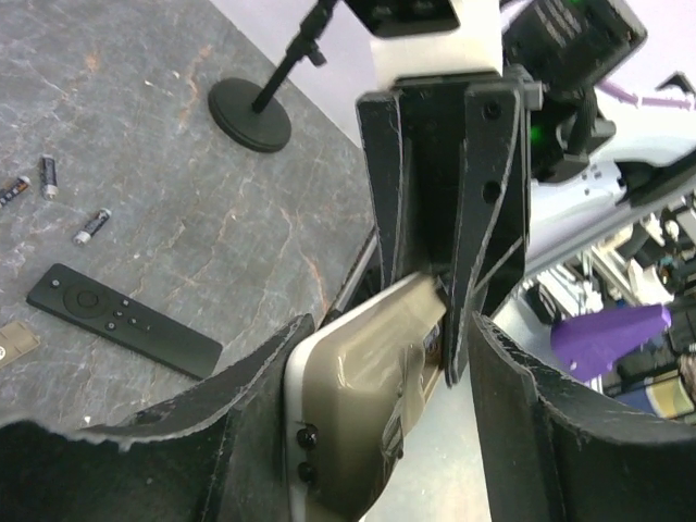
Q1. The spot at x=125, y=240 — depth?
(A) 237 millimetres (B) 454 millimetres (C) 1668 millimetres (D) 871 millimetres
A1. B

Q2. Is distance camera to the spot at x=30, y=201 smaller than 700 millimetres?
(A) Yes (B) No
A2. A

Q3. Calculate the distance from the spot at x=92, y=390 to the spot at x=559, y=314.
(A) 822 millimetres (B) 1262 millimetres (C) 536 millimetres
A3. A

